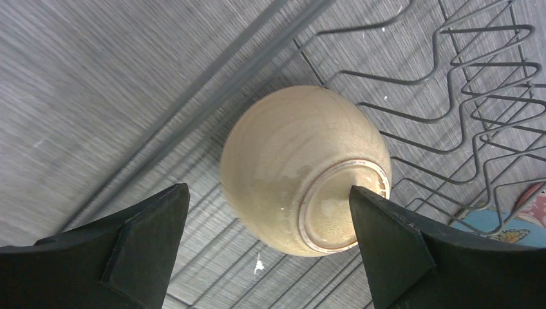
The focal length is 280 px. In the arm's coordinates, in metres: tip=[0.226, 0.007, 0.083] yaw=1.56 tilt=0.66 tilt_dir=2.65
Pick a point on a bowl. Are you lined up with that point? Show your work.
Bowl: at (306, 148)
Where the gripper would land if lowered vertically: (267, 189)
Gap right in the picture ≈ 0.017 m
Gap up in the picture ≈ 0.024 m
Picture right, in the arm's axes = (cos(yaw), sin(yaw)) = (cos(1.56), sin(1.56)) = (0.011, 1.000)
Picture up, in the arm's axes = (-sin(yaw), cos(yaw)) = (-1.000, 0.011)
Move = gap right * picture right + gap up * picture up = 0.017 * (0.011, 1.000) + 0.024 * (-1.000, 0.011) = (-0.024, 0.017) m
Target = tip + move = (0.226, 0.007) + (-0.024, 0.017) = (0.202, 0.024) m
Distance to move = sqrt((-0.024)^2 + 0.017^2) = 0.029 m
Lined up (within 0.02 m)? 0.029 >= 0.02, so no
